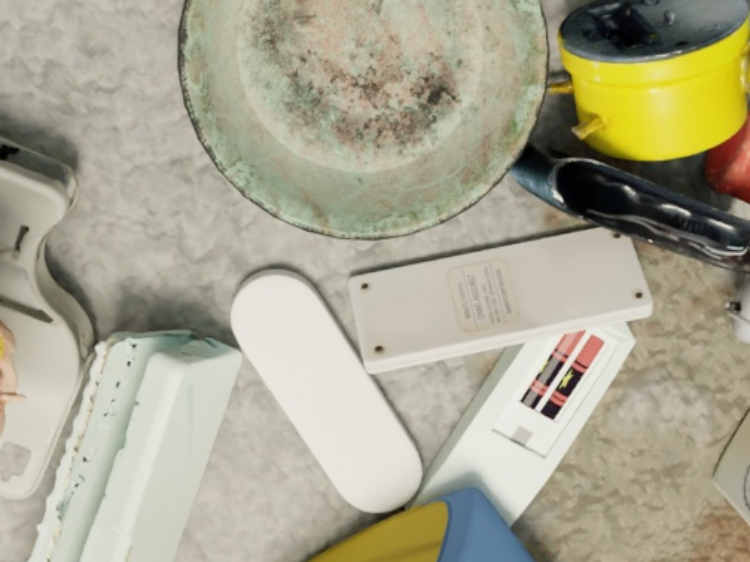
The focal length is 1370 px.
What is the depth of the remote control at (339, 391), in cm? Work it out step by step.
Edges: (250, 275), (399, 508)
Physical size across the view ≈ 13.3 cm
Size in the image = √((399 - 250)² + (508 - 275)²) = 277 px
Distance from the camera = focal length · physical size / size in the image = 1370 · 13.3 / 277 = 65.8 cm
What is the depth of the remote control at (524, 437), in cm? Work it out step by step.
Edges: (626, 323), (503, 517)
Physical size across the view ≈ 11.2 cm
Size in the image = √((626 - 503)² + (517 - 323)²) = 230 px
Distance from the camera = focal length · physical size / size in the image = 1370 · 11.2 / 230 = 66.7 cm
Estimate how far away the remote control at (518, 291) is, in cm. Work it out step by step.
Edges: (354, 325), (641, 266)
Physical size across the view ≈ 13.7 cm
Size in the image = √((641 - 354)² + (325 - 266)²) = 293 px
Distance from the camera = focal length · physical size / size in the image = 1370 · 13.7 / 293 = 64.1 cm
